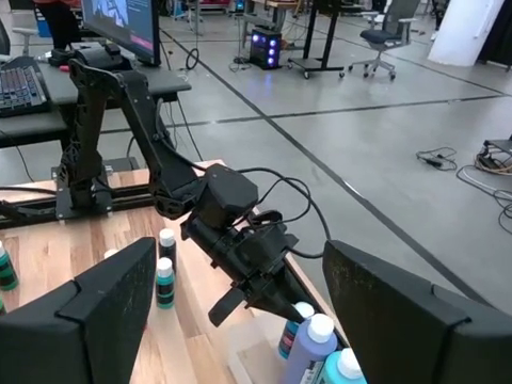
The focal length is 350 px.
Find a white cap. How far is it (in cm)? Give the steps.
Location: (321, 326)
Opposite edges: (313, 341), (326, 316)
Apparent span = √((326 - 313)² + (341 - 316)²) = 28 px
Actual span ≈ 3.3 cm
Depth = focal length · actual span / apparent span = 350 · 3.3 / 28 = 41.2 cm
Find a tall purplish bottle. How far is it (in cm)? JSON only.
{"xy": [314, 346], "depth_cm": 42.2}
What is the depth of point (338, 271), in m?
0.095
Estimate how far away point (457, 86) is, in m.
4.903
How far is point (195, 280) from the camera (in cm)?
68.0
